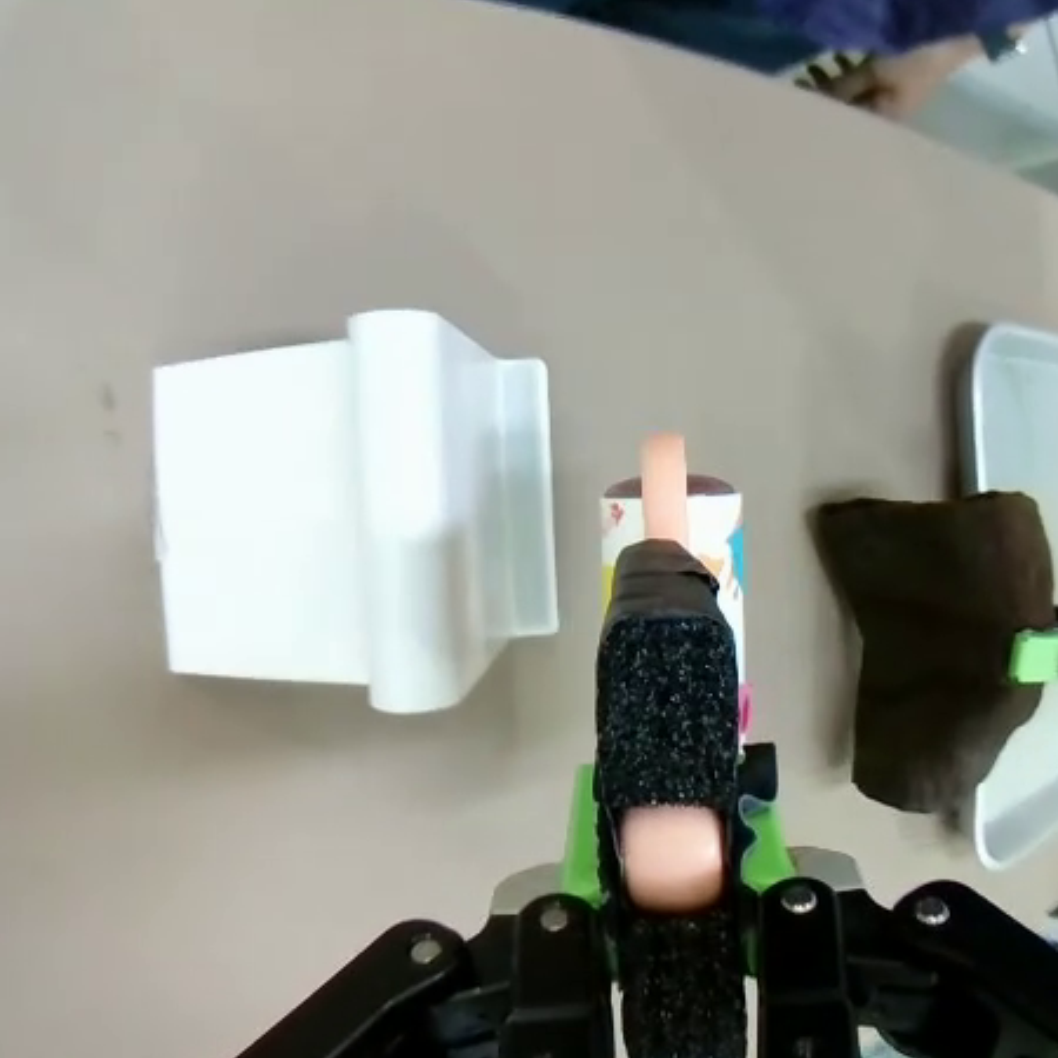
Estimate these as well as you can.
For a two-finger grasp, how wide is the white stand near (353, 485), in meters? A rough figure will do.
My estimate is 0.10 m.

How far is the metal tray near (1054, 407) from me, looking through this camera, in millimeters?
Depth: 543 mm.

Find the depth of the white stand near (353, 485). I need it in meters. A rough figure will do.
It's about 0.25 m away.

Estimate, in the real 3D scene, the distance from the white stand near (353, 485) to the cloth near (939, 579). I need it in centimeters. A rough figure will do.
Somewhere around 27 cm.

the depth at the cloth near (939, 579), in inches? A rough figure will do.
I'd estimate 15 in.

